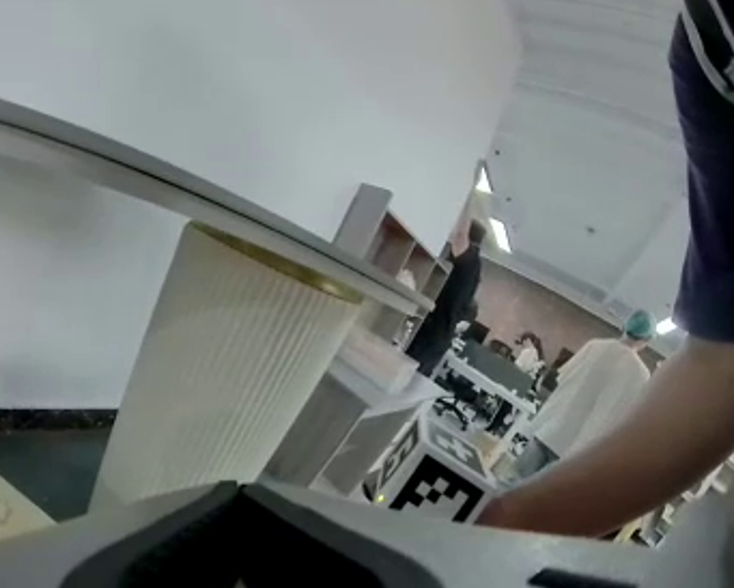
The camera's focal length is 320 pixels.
### Who's farther from the camera here, point (233, 171) or point (500, 242)?
point (500, 242)

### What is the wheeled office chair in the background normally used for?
It is normally used for sitting at a desk while working.

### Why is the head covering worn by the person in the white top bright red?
The head covering is not red; it is a blue-green colour.

### Between point (67, 132) and point (203, 287), what's the distance (m)?
0.272m

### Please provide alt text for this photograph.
A tilted view of an indoor workspace shows a ribbed pale column beneath a tabletop, a person's bare forearm, and several people in the background.

### Compute the norm of the vector from the ribbed column at pixel (231, 367) to point (233, 171). Give it in m.
0.566m

### Note to self: check how much farther point (85, 492) is from the camera than the ribbed column at pixel (231, 367). Give it in m.
0.118m

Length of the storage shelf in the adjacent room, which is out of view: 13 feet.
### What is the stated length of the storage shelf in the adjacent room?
13 feet

